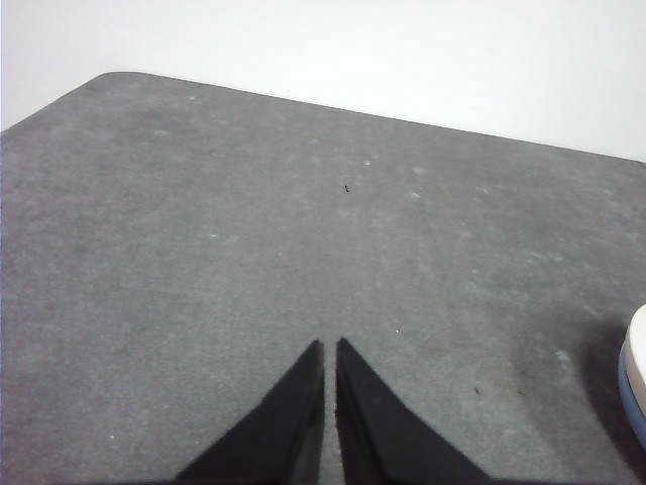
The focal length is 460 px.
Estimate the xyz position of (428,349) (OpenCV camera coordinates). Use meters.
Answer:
(0.065, 0.070, 0.304)

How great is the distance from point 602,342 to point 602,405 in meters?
0.069

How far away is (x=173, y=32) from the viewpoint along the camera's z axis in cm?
65.6

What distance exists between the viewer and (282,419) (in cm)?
8.3

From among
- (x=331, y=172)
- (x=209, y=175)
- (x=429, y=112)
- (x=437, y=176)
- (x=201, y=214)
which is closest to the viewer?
(x=201, y=214)

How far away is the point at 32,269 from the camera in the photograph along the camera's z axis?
0.301 meters

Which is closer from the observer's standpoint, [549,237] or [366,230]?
[366,230]

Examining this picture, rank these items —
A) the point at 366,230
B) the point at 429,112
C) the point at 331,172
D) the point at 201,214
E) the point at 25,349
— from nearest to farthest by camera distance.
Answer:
the point at 25,349 < the point at 201,214 < the point at 366,230 < the point at 331,172 < the point at 429,112

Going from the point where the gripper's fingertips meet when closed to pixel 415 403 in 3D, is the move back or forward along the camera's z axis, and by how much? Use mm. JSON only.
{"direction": "forward", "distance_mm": 141}

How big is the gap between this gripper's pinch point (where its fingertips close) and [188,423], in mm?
141

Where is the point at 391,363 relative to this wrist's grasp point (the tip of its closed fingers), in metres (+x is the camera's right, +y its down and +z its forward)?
(0.037, 0.046, 0.164)

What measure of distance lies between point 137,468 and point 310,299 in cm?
15.1

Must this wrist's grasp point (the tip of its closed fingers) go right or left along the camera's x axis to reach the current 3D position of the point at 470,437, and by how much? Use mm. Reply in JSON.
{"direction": "right", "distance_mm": 76}

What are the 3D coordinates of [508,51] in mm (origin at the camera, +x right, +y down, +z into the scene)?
(262, -284, 681)

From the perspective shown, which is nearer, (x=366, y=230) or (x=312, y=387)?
(x=312, y=387)

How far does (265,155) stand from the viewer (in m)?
0.520

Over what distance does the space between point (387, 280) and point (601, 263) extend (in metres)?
0.235

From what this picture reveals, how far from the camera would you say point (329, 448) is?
0.233 meters

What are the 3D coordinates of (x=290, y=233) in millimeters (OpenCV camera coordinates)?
(-35, -8, 391)

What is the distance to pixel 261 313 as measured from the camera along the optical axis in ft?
0.995

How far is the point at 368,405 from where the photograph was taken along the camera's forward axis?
0.087 metres

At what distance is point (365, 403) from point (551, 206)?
0.527m

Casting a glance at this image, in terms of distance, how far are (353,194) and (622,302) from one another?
0.857 ft

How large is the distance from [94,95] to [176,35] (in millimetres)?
156

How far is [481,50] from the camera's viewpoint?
2.228 feet

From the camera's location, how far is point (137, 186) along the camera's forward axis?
41.1cm
